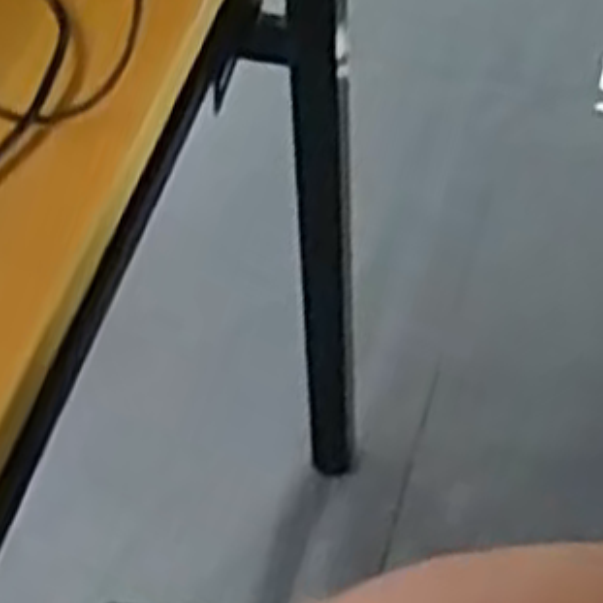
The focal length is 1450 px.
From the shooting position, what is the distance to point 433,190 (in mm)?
1374

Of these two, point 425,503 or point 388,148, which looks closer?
point 425,503

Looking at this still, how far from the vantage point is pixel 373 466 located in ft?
4.058

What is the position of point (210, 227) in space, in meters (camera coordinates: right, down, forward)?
(-0.074, -0.060, 1.174)

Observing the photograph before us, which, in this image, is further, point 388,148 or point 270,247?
point 388,148

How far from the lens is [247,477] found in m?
1.240

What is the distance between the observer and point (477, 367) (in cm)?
126.0

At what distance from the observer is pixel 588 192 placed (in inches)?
55.59

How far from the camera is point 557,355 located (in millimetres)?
1278

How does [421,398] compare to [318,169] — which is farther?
[421,398]

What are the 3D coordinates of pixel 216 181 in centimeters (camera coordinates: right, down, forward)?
(-6.8, -9.6, 116.1)

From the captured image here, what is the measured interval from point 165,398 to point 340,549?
204 millimetres

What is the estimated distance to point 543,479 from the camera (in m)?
1.270

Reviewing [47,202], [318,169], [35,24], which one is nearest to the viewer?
[47,202]

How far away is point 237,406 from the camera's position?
4.022ft

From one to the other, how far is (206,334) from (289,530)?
188 millimetres

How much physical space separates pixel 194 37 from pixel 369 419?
698 millimetres

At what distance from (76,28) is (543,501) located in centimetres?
83.9

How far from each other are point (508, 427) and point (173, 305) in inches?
12.28

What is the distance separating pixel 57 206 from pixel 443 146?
93.1cm

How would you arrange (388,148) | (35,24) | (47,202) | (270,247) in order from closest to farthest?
(47,202) < (35,24) < (270,247) < (388,148)

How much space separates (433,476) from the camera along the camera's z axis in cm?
121.5

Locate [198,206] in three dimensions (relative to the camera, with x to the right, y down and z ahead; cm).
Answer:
(-8.3, -7.6, 116.8)
